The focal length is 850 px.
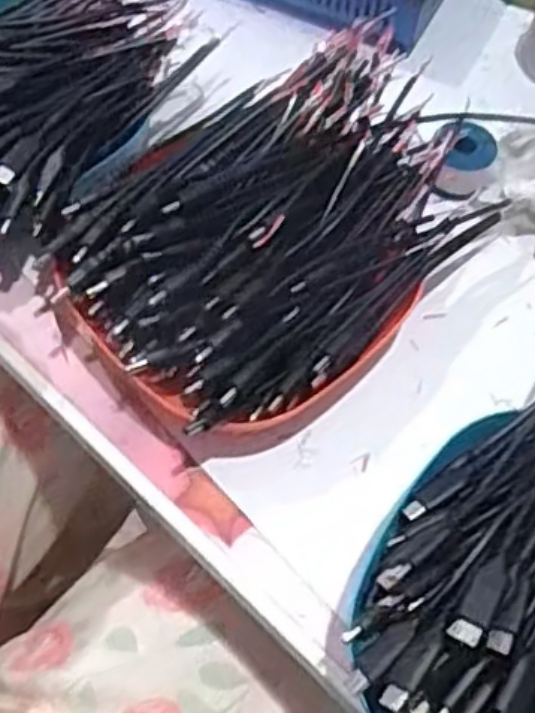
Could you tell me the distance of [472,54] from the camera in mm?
466

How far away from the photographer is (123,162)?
37.0 cm

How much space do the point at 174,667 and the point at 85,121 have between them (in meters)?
0.24

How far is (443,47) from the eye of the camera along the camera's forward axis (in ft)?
1.53

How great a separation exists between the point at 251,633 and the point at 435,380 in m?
0.14

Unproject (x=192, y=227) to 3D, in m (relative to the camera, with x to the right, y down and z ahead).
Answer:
(-0.029, -0.049, 0.321)

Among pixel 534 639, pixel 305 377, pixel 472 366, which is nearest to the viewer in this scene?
pixel 534 639

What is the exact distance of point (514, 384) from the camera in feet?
1.20

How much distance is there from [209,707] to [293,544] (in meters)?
0.09

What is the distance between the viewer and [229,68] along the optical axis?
0.45 m

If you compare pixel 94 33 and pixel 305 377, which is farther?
pixel 94 33

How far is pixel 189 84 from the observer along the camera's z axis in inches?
17.26

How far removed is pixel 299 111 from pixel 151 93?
0.08 metres

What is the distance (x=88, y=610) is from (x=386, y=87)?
0.29m

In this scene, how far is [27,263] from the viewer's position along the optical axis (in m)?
0.38

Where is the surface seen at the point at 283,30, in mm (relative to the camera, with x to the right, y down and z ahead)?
(9, -182, 462)

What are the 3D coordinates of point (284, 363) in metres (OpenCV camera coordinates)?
(0.006, 0.003, 0.326)

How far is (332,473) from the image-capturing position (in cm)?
34.5

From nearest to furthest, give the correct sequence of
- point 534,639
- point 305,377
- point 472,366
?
point 534,639, point 305,377, point 472,366

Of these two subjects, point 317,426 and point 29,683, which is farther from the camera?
point 29,683

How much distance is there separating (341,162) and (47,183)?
4.96 inches

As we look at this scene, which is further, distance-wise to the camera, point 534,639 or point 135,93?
point 135,93

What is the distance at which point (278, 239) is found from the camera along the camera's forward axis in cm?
33.4
